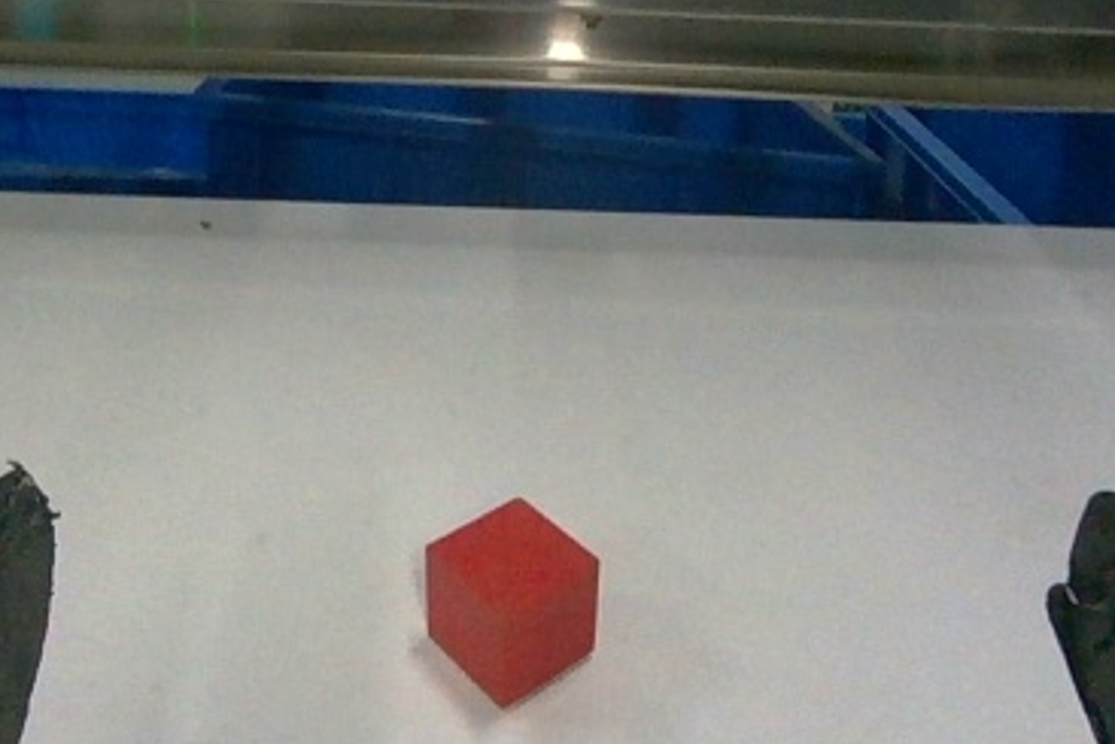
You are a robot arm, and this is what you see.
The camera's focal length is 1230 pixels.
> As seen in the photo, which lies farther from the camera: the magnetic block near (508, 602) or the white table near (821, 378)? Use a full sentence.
Of the magnetic block near (508, 602) and the white table near (821, 378), the one farther from the camera is the white table.
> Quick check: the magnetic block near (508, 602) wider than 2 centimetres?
yes
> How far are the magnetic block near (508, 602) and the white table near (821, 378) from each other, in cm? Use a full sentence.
The magnetic block near (508, 602) and the white table near (821, 378) sit about 20.5 centimetres from each other.
